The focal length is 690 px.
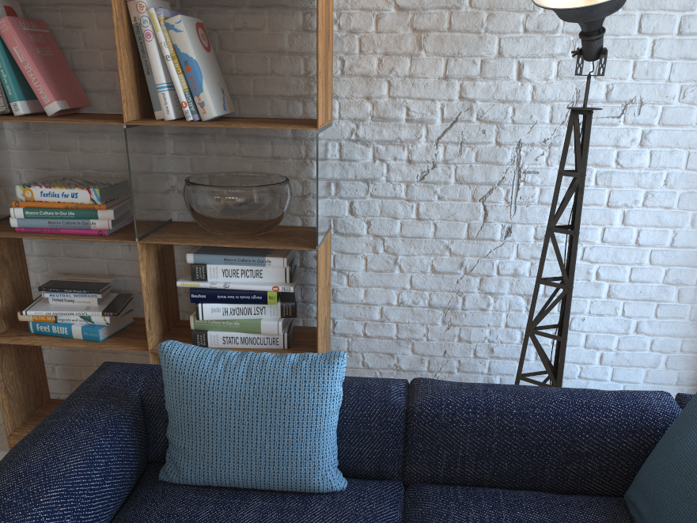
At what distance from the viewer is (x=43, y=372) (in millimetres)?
3083

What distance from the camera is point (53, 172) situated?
293 cm

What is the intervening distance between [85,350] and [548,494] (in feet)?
7.14

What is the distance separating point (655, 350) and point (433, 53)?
4.89ft

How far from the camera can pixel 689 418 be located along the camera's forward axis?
66.9 inches

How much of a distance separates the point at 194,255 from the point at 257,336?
1.26ft

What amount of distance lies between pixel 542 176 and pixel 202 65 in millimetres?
1305

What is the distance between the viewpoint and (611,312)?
2.83 m

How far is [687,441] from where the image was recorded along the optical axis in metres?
1.64

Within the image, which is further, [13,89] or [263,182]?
[263,182]

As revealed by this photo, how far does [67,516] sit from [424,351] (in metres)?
1.75

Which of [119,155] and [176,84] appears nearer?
[176,84]

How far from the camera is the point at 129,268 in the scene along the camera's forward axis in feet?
9.84

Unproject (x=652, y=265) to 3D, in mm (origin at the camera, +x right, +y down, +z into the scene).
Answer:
(1203, 18, 2770)

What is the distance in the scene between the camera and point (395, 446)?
1.97 meters

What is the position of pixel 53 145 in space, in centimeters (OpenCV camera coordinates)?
(-119, -46, 290)

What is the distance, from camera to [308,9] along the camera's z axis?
8.76ft

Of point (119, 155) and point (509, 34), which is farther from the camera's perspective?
point (119, 155)

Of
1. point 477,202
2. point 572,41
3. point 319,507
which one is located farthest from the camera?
point 477,202

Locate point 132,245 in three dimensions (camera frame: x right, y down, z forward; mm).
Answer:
(-917, -64, 2972)

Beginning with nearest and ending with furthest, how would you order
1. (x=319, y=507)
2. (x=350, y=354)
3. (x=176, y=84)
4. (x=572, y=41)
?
(x=319, y=507) < (x=176, y=84) < (x=572, y=41) < (x=350, y=354)

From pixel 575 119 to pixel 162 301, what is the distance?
5.40 feet

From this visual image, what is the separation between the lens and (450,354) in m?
2.95
